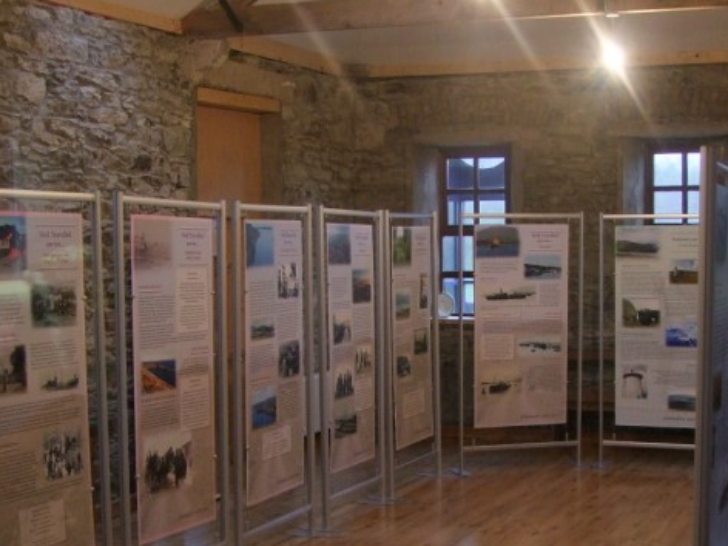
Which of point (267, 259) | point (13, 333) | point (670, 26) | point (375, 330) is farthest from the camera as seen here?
point (670, 26)

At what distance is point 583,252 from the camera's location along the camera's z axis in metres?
9.87

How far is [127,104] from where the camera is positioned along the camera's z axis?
8241 mm

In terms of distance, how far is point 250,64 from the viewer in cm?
962

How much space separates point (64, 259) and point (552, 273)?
478 centimetres

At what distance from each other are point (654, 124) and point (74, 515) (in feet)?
22.3

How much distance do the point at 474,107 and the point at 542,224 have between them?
2010 millimetres

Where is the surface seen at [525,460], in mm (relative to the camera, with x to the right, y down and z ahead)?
(1241, 1442, 9540)

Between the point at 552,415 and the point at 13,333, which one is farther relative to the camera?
the point at 552,415

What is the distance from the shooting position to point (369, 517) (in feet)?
24.7

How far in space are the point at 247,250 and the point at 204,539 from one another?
6.03ft

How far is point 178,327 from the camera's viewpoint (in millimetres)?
5554

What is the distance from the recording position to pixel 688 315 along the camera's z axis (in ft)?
28.8

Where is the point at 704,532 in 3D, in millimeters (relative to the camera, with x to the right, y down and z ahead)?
(960, 733, 3462)

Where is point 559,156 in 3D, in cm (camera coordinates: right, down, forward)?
(167, -99, 1068)

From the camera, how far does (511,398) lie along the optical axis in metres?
8.98

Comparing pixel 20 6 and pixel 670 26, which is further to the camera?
pixel 670 26

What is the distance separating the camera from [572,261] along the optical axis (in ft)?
35.9

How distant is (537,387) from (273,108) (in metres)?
3.02

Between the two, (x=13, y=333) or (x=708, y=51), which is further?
(x=708, y=51)

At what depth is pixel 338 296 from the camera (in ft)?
23.8

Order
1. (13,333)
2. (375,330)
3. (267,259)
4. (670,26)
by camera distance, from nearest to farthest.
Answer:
(13,333) < (267,259) < (375,330) < (670,26)

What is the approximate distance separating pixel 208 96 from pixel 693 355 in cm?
394
